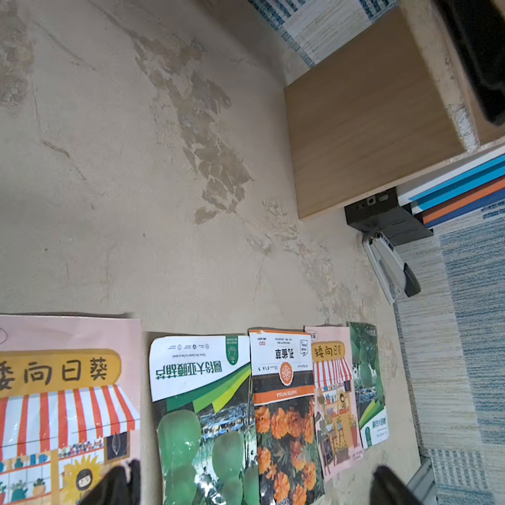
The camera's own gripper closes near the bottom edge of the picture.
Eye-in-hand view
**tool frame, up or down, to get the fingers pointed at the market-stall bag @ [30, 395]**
Down.

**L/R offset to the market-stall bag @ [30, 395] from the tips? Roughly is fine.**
13 centimeters left.

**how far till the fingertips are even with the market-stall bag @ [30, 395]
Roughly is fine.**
~8 centimeters.

